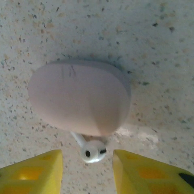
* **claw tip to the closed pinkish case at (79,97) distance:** 3.7 centimeters
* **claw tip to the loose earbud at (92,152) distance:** 1.9 centimeters
